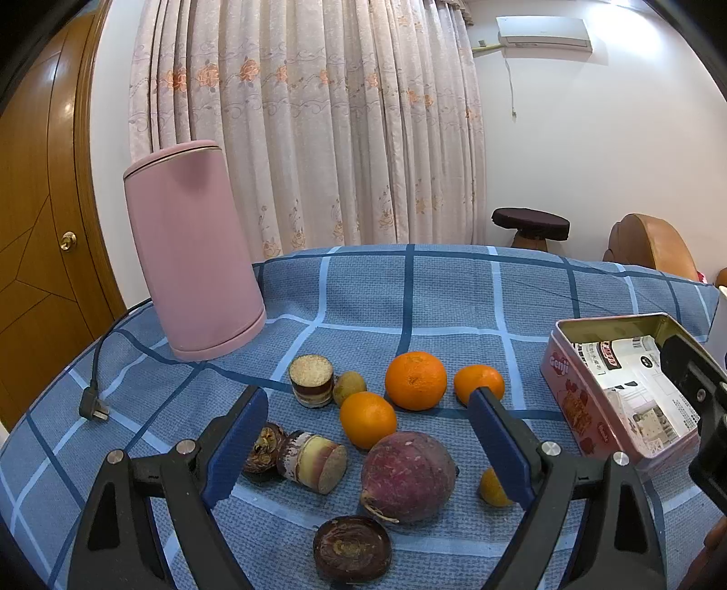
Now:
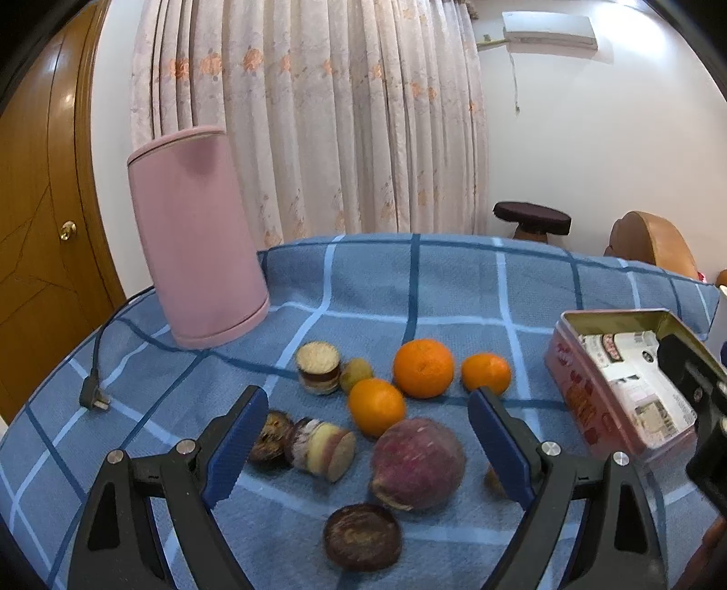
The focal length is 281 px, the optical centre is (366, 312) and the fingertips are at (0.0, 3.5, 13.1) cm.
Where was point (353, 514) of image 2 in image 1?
[343, 525]
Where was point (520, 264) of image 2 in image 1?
[515, 272]
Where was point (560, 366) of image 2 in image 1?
[555, 375]
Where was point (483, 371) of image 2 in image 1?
[475, 382]
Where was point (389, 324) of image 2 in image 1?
[384, 336]
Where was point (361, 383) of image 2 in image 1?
[353, 396]
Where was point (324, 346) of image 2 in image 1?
[317, 360]
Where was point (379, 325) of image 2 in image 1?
[373, 337]
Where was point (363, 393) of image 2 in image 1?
[354, 407]
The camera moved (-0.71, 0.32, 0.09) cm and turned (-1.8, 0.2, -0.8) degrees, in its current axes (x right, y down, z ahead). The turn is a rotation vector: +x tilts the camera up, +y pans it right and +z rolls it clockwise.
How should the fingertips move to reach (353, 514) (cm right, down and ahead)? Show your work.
In image 1: (343, 525)
Lens distortion: too large to triangulate
Depth by eye ≈ 10.9 cm
Right of the camera ≈ -0.6 cm
Down from the camera ≈ 9.7 cm
Offset = (right, down, depth) - fingertips = (-0.6, 9.7, 10.9) - (0.0, 3.5, 13.1) = (-0.6, 6.2, -2.2) cm
Between the fingers? no
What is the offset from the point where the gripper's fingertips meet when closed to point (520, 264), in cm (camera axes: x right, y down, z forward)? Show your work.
In image 1: (515, 272)
Lens distortion: too large to triangulate
Depth by eye ≈ 29.4 cm
Right of the camera ≈ 18.3 cm
Down from the camera ≈ -5.7 cm
Offset = (right, down, depth) - fingertips = (18.3, -5.7, 29.4) - (0.0, 3.5, 13.1) = (18.3, -9.2, 16.3) cm
Between the fingers? no
